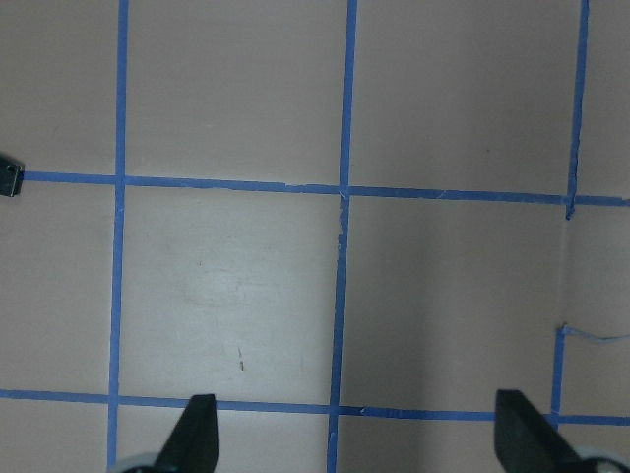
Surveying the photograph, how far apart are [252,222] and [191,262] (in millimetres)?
79

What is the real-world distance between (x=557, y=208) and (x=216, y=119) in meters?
0.377

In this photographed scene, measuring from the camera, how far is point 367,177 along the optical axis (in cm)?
48.8

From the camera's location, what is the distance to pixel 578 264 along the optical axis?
492 millimetres

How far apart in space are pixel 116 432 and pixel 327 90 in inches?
17.21

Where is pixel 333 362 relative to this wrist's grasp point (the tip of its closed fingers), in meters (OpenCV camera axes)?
(0.005, 0.077, 0.337)

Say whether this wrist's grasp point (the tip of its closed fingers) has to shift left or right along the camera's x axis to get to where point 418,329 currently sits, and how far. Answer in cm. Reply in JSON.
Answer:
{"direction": "right", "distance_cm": 9.7}

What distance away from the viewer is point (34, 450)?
1.653ft

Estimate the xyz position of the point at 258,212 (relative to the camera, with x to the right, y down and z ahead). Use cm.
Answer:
(-6.4, -2.8, 49.0)

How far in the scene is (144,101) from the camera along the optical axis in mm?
485

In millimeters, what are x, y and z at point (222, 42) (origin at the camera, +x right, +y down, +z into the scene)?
(-100, -206, 482)

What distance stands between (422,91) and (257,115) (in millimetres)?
177

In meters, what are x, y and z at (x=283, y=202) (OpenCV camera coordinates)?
(-0.037, -0.038, 0.490)

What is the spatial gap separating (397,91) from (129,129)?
0.943 ft

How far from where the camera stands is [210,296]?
0.495 metres

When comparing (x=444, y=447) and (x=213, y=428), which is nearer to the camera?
(x=213, y=428)

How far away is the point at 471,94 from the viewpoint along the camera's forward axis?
1.586 feet

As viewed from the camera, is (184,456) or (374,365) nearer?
(184,456)

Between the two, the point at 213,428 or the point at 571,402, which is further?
the point at 571,402

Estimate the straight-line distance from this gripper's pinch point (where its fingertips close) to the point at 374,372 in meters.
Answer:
0.353

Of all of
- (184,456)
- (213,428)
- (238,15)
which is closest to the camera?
(184,456)

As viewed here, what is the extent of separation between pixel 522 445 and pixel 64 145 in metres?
0.512

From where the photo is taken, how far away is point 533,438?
0.119 meters

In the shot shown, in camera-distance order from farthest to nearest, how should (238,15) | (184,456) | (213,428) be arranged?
(238,15), (213,428), (184,456)

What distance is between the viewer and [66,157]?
0.488 metres

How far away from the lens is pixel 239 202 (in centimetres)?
49.0

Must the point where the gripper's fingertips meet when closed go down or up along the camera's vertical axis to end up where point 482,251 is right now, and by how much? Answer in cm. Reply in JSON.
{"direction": "up", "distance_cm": 4.3}
